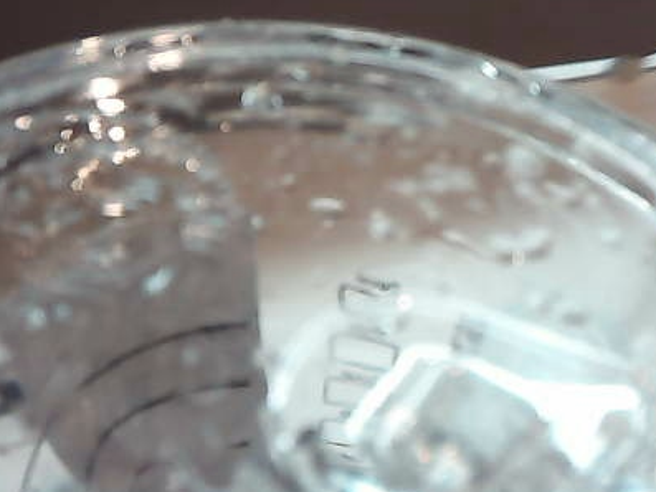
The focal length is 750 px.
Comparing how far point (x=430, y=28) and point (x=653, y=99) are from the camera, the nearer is point (x=430, y=28).
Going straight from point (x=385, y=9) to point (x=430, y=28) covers three centimetres.
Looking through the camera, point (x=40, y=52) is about thirty-three centimetres away.
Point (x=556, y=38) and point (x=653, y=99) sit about ten centimetres from each other.
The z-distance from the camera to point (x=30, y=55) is thirty-three centimetres.
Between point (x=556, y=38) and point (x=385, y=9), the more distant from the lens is point (x=556, y=38).
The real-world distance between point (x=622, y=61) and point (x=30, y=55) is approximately thirty-six centimetres.
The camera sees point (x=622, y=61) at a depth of forty-nine centimetres.
